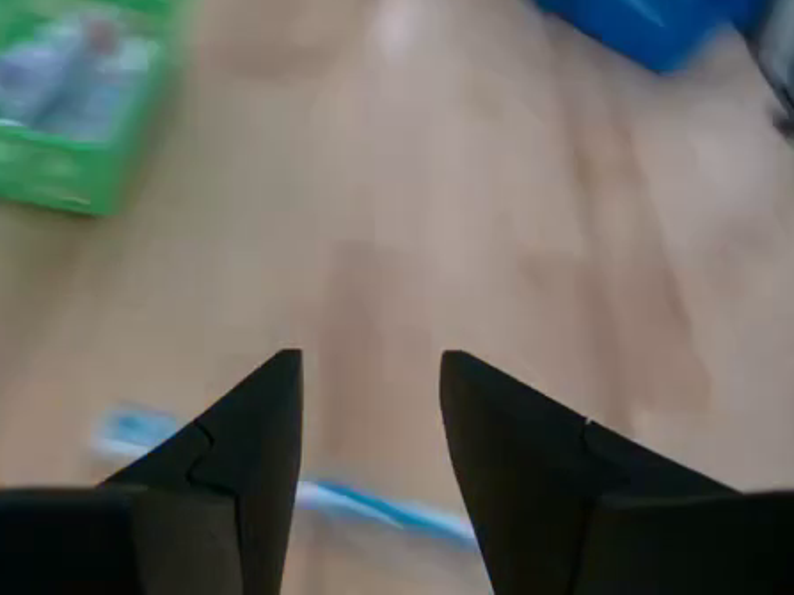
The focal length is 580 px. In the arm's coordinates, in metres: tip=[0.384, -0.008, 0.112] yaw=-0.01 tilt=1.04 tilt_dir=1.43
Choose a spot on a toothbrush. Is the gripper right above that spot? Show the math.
Toothbrush: pixel (354, 505)
Going straight down, the gripper lands at: (283, 543)
Gap right in the picture ≈ 0.023 m
Gap up in the picture ≈ 0.011 m
Picture right, in the arm's axes = (cos(yaw), sin(yaw)) = (cos(-0.01), sin(-0.01)) = (1.000, -0.010)
Picture up, in the arm's axes = (-sin(yaw), cos(yaw)) = (0.010, 1.000)
Move = gap right · picture right + gap up · picture up = 0.023 · (1.000, -0.010) + 0.011 · (0.010, 1.000) = (0.023, 0.011) m
New position = tip + move = (0.384, -0.008) + (0.023, 0.011) = (0.407, 0.003) m
Length of the move = √(0.023² + 0.011²) = 0.025 m
Lined up (within 0.02 m)? 0.025 ≥ 0.02, so no
